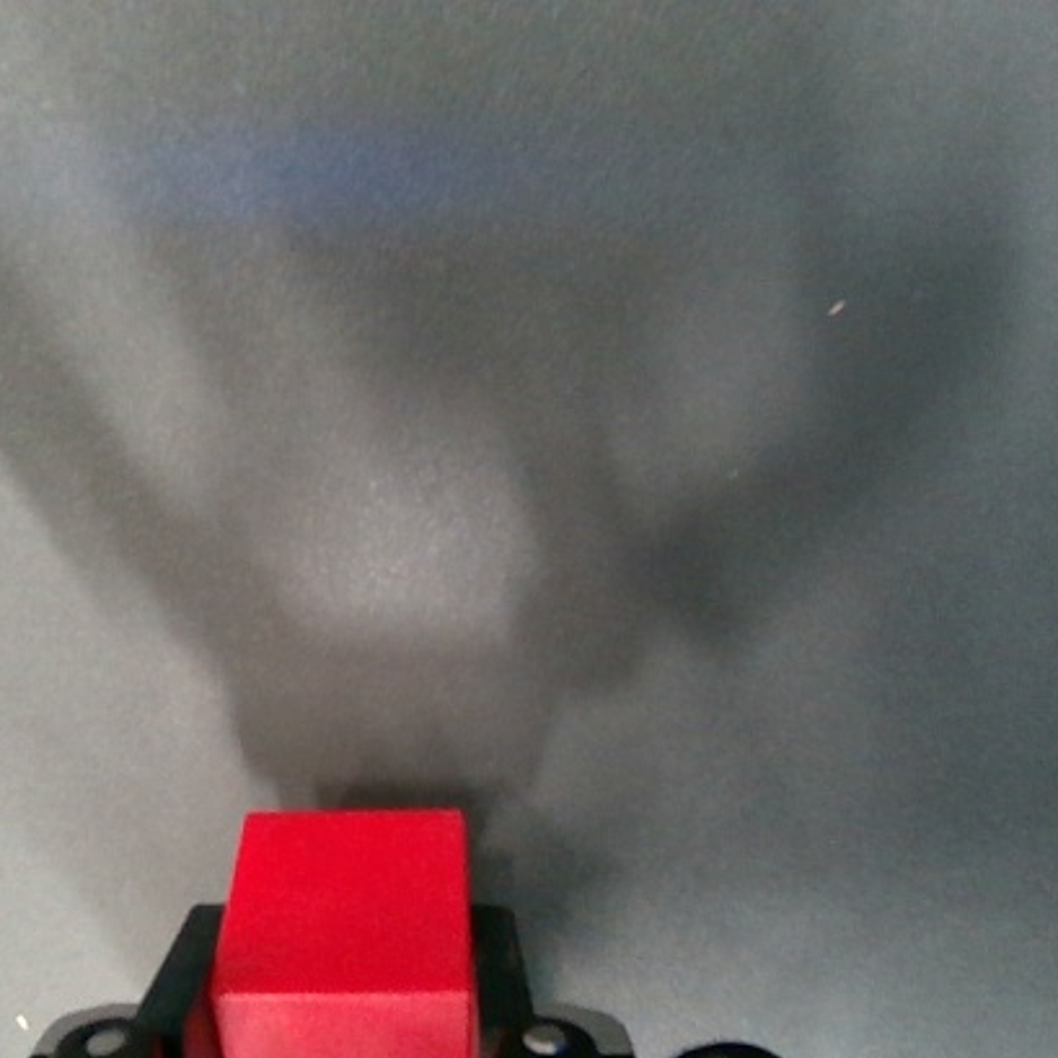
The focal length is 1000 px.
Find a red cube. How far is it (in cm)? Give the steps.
Location: (345, 955)
Opposite edges: (213, 973), (472, 973)
Span in the image = 472 - 213 = 259 px
True span ≈ 3.3 cm
Depth = focal length × true span / span in the image = 1000 × 3.3 / 259 = 12.7 cm
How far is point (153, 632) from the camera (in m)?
0.155
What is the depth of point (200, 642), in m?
0.156
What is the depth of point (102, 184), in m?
0.119
